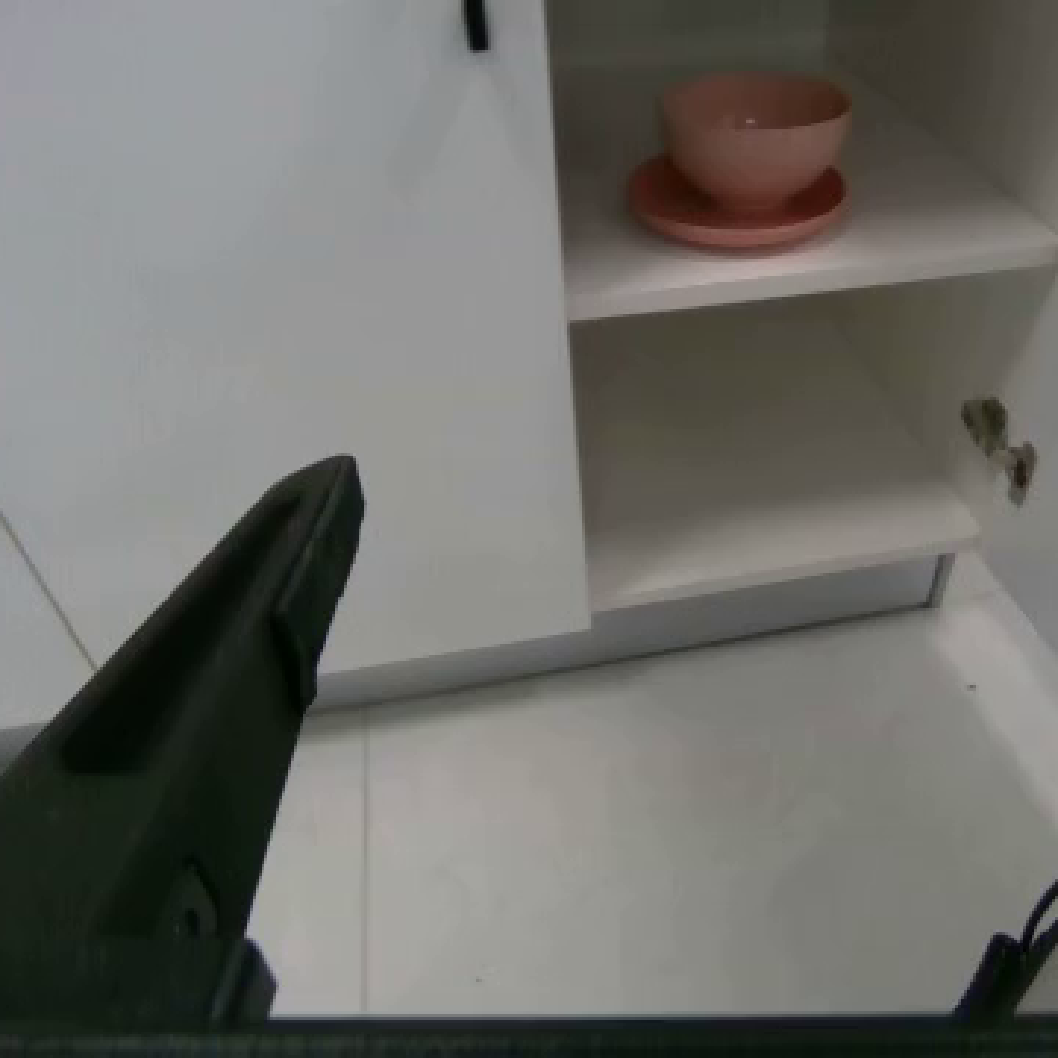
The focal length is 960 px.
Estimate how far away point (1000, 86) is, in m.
0.73
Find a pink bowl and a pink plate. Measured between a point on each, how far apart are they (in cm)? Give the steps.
Pink bowl: pixel (753, 163), depth ≈ 66.9 cm
Pink plate: pixel (674, 207), depth ≈ 69.5 cm
Difference across the image ≈ 5.9 cm
Depth difference = 69.5 − 66.9 = 2.6 cm
Total distance = √(difference across the image² + depth difference²) = √(5.9² + 2.6²) = 6.4 cm
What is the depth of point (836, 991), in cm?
69.3
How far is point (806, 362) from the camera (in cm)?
102.6
